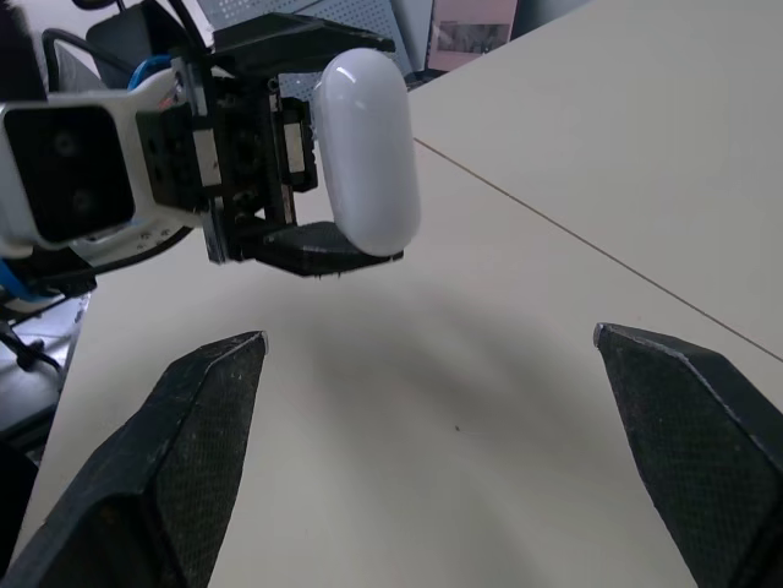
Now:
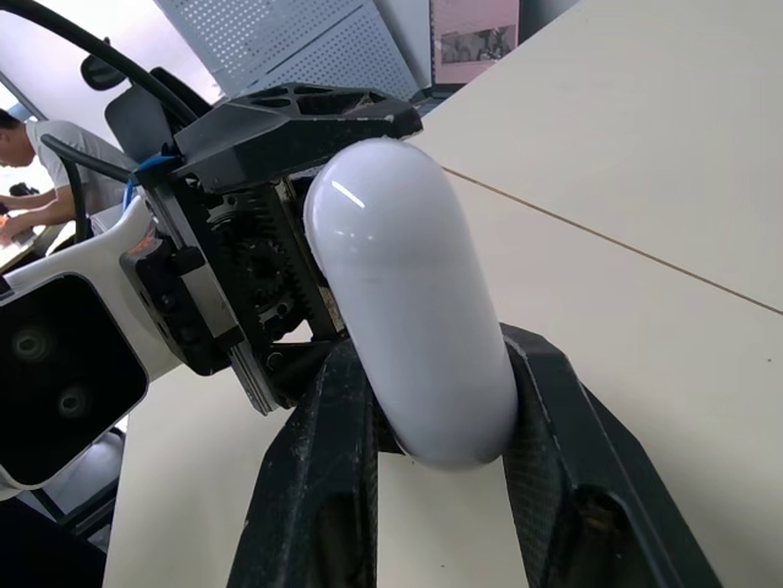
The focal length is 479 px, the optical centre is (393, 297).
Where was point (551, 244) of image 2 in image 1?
[492, 213]
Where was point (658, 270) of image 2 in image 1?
[573, 243]
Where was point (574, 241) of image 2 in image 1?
[512, 213]
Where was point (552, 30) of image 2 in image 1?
[539, 33]
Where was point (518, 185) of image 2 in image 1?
[476, 162]
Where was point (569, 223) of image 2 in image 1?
[512, 199]
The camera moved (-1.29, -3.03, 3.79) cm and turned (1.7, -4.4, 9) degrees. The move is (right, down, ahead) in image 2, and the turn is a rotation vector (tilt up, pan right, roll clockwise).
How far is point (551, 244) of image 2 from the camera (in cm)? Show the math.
In image 1: (492, 213)
Lens distortion: small
Corrected for the turn = (492, 213) rotated by (-1.7, 4.4, -9) degrees = (517, 209)
Disparity in y = 209 - 244 = -35 px
Pixels from centre = 209 - 297 = -88 px
Depth = (focal length × move down - pixels from centre × move ahead) / disparity = (479 × (-3.03) - (-88) × 3.79) / (-35) = (-1451.37 - (-333.52)) / (-35) = -1117.85 / (-35) = 31.9 cm
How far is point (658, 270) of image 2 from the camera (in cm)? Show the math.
In image 1: (573, 243)
Lens distortion: small
Corrected for the turn = (573, 243) rotated by (-1.7, 4.4, -9) degrees = (605, 225)
Disparity in x = 605 - 658 = -53 px
Pixels from centre = 605 - 393 = 212 px
Depth = (focal length × move right - pixels from centre × move ahead) / disparity = (479 × (-1.29) - 212 × 3.79) / (-53) = (-617.91 - 803.48) / (-53) = -1421.39 / (-53) = 26.8 cm
